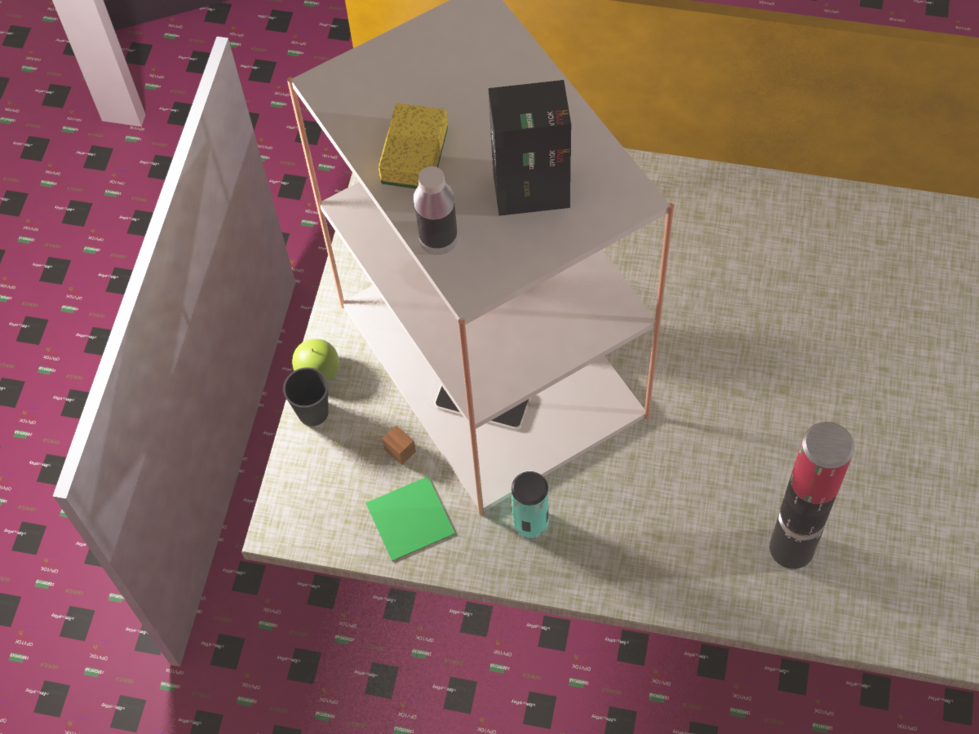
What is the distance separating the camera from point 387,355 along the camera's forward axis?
8.262ft

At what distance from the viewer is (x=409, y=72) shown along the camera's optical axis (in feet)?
6.77

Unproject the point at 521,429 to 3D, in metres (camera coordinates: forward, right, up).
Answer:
(2.448, 0.050, -0.096)

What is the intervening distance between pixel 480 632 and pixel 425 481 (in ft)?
2.23

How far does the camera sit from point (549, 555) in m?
2.36

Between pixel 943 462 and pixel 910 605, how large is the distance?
23.9 cm

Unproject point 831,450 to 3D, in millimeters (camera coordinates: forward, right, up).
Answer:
(2027, 436, -107)

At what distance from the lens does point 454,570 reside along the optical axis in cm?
235.8

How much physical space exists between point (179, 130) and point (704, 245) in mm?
1481

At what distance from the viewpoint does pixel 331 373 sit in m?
2.48

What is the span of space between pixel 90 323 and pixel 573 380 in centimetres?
131.6

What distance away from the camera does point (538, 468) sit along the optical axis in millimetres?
2416

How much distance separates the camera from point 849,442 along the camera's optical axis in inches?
79.98

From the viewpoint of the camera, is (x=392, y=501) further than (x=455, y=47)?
Yes

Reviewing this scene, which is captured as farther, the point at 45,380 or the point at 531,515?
the point at 45,380

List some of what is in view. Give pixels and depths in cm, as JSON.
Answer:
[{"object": "cup", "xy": [307, 395], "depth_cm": 248.6}, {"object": "tile", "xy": [409, 518], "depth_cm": 239.7}]

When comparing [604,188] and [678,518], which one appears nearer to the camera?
[604,188]

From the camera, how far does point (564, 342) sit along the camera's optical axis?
7.194 ft
